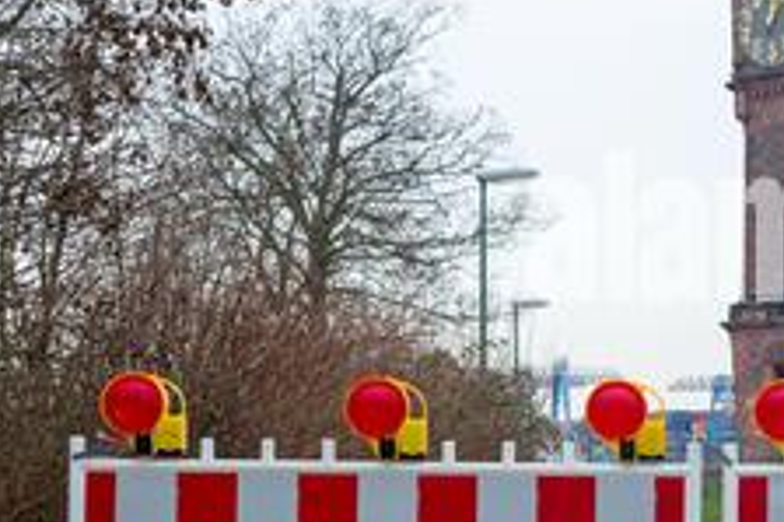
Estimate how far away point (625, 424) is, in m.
8.26
